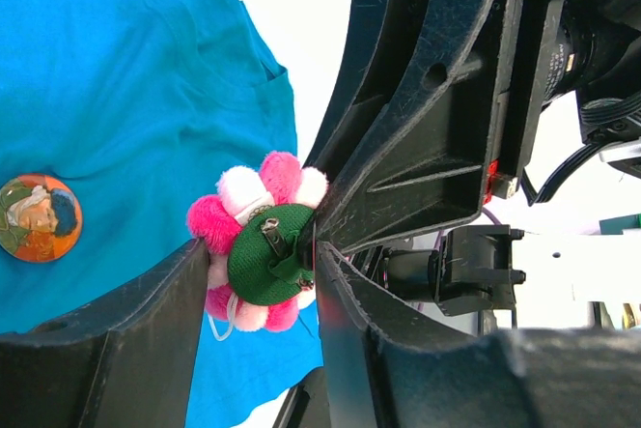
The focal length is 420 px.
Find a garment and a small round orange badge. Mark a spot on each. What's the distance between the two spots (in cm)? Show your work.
Garment: pixel (91, 74), depth: about 23.3 cm
Small round orange badge: pixel (37, 219), depth: about 20.1 cm
Difference across the image: about 8.1 cm
Depth difference = 23.3 - 20.1 = 3.2 cm
Total distance = sqrt(difference across the image^2 + depth difference^2) = sqrt(8.1^2 + 3.2^2) = 8.7 cm
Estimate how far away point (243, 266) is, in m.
0.143
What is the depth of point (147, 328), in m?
0.078
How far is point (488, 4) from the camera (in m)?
0.132
